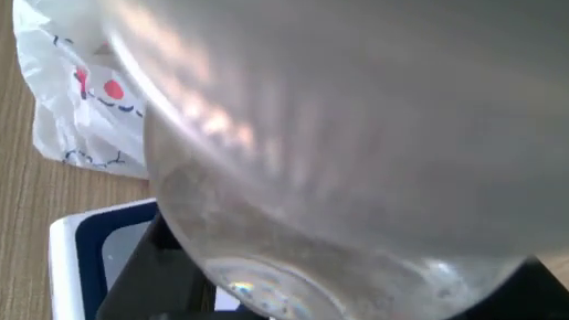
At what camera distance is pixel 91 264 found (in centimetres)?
18.9

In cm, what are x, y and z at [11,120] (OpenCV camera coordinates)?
(-20.7, -3.0, 26.7)

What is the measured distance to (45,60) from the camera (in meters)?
0.25

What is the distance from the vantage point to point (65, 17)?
10.02 inches

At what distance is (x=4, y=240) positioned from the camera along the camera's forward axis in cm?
22.5

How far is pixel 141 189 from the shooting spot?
0.927ft

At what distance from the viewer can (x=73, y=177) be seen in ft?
0.87

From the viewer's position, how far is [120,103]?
0.812 feet

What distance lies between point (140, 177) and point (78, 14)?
0.13 m

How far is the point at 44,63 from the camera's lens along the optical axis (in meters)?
0.25

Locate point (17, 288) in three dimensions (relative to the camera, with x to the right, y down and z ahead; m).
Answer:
(-0.162, 0.078, 0.214)

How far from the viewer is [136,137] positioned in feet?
0.81

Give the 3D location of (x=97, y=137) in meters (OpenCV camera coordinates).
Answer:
(-0.132, -0.016, 0.252)
